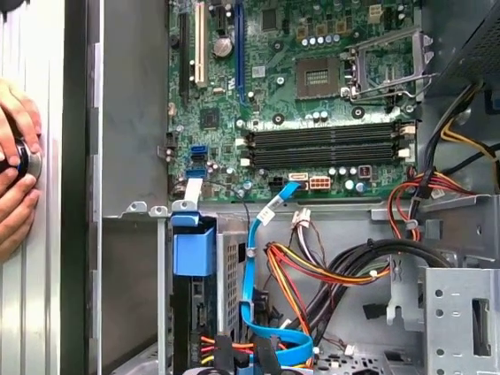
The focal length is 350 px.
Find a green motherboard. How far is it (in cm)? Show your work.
Pixel: (265, 115)
Edge pixels: (169, 100), (414, 100)
Size in the image = 414 − 169 = 245 px
Actual size ≈ 24.1 cm
Distance from the camera = focal length × actual size / size in the image = 350 × 24.1 / 245 = 34.4 cm
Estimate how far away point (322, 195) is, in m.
0.33
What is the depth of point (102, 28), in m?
0.23
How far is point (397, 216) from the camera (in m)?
0.31
